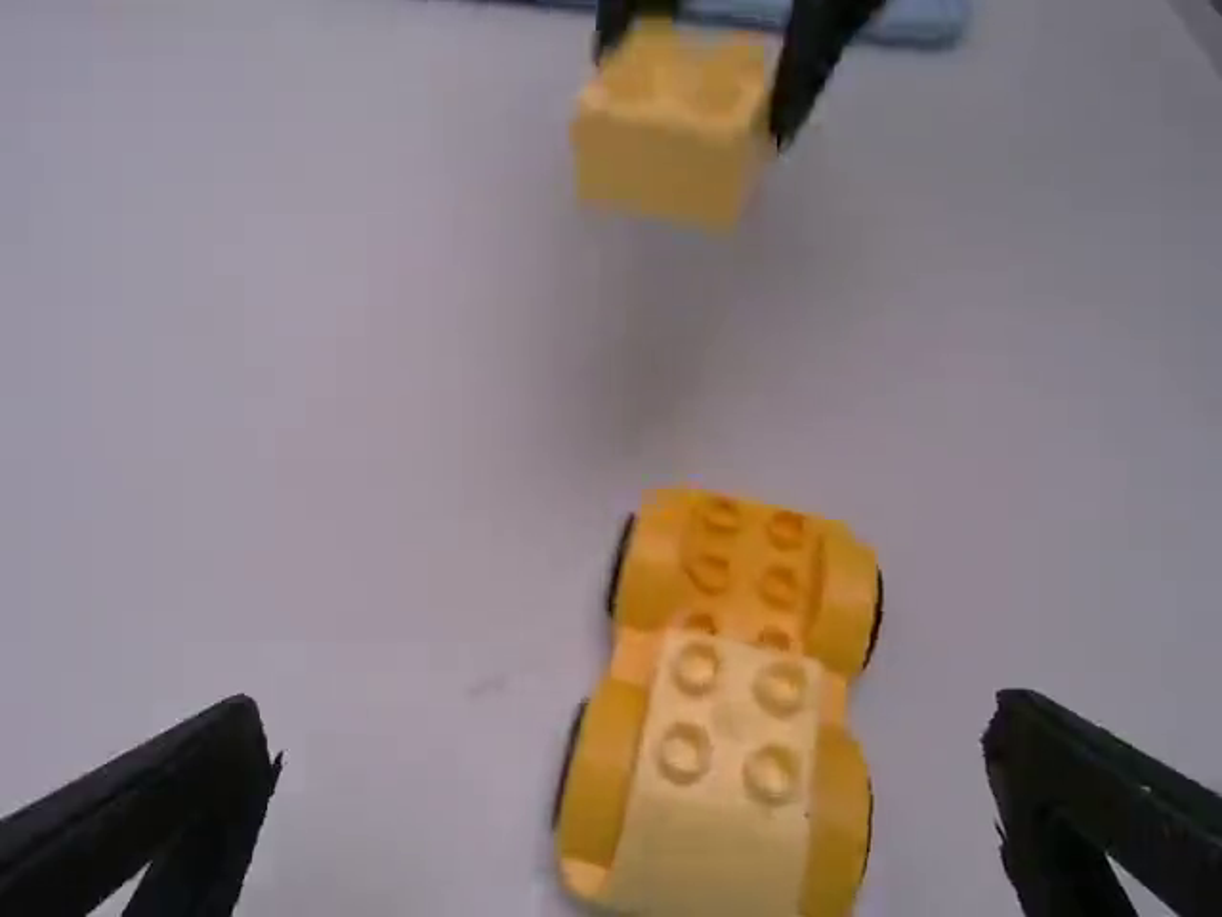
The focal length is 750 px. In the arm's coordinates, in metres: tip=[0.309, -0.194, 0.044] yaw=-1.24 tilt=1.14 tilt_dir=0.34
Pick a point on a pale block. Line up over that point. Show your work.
Pale block: pixel (724, 824)
Spot straight below the gripper: (637, 823)
Gap right in the picture ≈ 0.015 m
Gap up in the picture ≈ 0.000 m
Picture right, in the arm's axes = (cos(yaw), sin(yaw)) = (cos(-1.24), sin(-1.24)) = (0.325, -0.946)
Picture up, in the arm's axes = (-sin(yaw), cos(yaw)) = (0.946, 0.325)
Move = gap right × picture right + gap up × picture up = 0.015 × (0.325, -0.946) + 0.000 × (0.946, 0.325) = (0.005, -0.014) m
Target = tip + move = (0.309, -0.194) + (0.005, -0.014) = (0.314, -0.208) m
Distance to move = √(0.005² + (-0.014)²) = 0.015 m
Already lined up (within 0.02 m)? 0.015 < 0.02, so yes
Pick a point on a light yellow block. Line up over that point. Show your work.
Light yellow block: pixel (663, 157)
Spot straight below the gripper: (637, 823)
Gap right in the picture ≈ 0.006 m
Gap up in the picture ≈ 0.091 m
Picture right, in the arm's axes = (cos(yaw), sin(yaw)) = (cos(-1.24), sin(-1.24)) = (0.325, -0.946)
Picture up, in the arm's axes = (-sin(yaw), cos(yaw)) = (0.946, 0.325)
Move = gap right × picture right + gap up × picture up = 0.006 × (0.325, -0.946) + 0.091 × (0.946, 0.325) = (0.088, 0.024) m
Target = tip + move = (0.309, -0.194) + (0.088, 0.024) = (0.397, -0.170) m
Distance to move = √(0.088² + 0.024²) = 0.091 m
Already lined up (within 0.02 m)? 0.091 ≥ 0.02, so no
